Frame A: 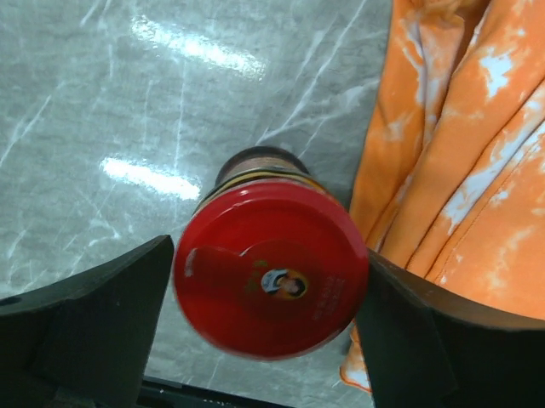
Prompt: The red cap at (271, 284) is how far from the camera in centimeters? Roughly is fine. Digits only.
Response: 11

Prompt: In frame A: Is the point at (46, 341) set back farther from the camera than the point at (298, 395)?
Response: No

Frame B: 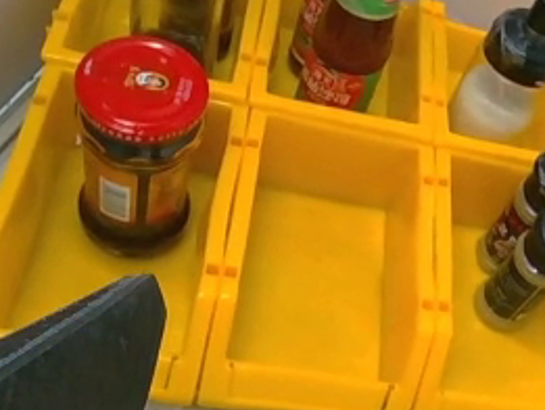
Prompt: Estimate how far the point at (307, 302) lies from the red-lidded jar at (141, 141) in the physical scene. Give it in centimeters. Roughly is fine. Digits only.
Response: 17

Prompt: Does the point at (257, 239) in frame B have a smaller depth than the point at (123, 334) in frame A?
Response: No

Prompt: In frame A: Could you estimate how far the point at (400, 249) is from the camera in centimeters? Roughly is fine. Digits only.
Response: 21

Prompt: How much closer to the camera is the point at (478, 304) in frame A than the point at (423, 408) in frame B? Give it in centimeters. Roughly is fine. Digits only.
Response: 39

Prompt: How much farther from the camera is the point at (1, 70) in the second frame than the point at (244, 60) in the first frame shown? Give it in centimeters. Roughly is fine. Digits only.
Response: 36

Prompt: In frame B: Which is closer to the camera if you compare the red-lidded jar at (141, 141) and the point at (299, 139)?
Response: red-lidded jar at (141, 141)

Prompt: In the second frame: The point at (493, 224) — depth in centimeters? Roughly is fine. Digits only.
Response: 56

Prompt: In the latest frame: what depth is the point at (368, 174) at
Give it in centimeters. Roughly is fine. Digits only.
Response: 55

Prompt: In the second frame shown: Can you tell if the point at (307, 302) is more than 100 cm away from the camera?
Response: No

